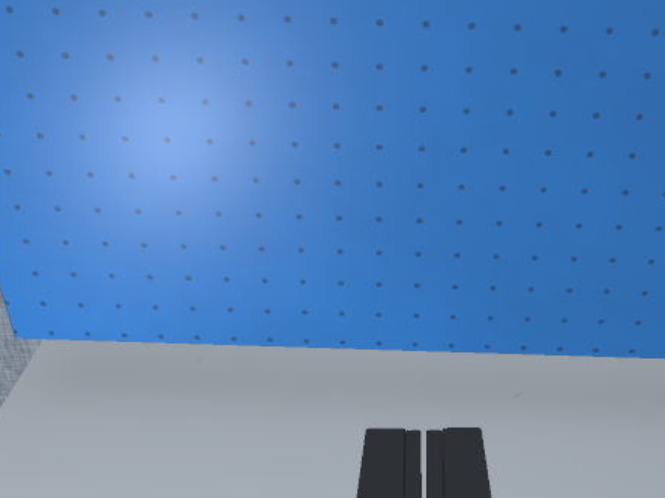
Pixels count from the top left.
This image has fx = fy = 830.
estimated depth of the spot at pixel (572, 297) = 35.2 cm
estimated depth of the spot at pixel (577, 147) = 31.3 cm
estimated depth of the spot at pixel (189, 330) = 38.4 cm
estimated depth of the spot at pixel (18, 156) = 34.3 cm
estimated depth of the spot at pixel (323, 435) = 38.5 cm
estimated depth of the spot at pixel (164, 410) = 40.3 cm
